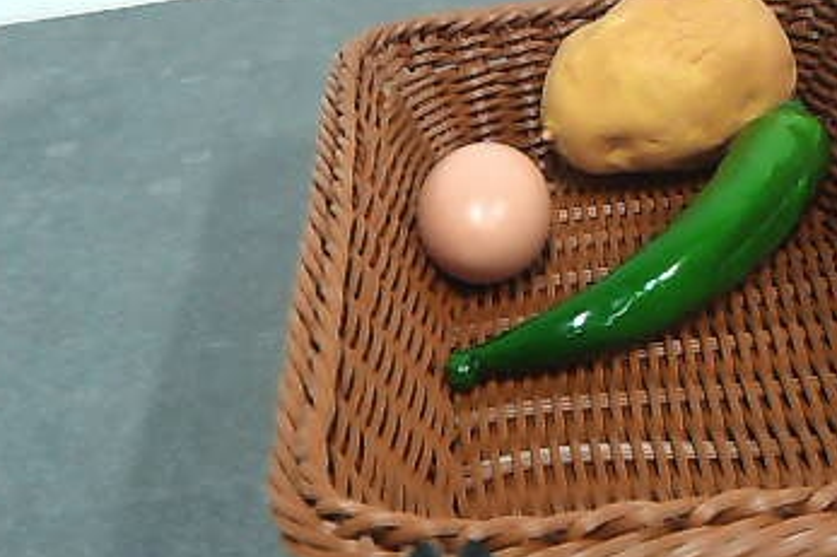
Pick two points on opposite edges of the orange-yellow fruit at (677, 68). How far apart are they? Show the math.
Physical size ≈ 8.9 cm
Edges: (557, 152), (767, 7)
Apparent size = √((767 − 557)² + (152 − 7)²) = 255 px
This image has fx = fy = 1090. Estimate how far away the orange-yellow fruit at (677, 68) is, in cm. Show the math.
Depth = focal length × physical size ÷ apparent size = 1090 × 8.9 ÷ 255 = 38.0 cm
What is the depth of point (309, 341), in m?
0.26
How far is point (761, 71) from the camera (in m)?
0.38
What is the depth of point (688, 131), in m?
0.38
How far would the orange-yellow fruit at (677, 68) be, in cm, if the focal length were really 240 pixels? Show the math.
Depth = focal length × physical size ÷ apparent size = 240 × 8.9 ÷ 255 = 8.4 cm
